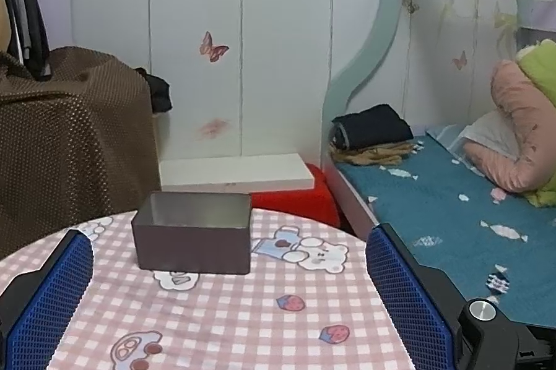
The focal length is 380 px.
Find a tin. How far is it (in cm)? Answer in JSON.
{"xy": [193, 230], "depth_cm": 43.9}
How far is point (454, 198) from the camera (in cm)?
116.0
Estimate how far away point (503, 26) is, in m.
1.603
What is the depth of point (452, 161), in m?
1.456
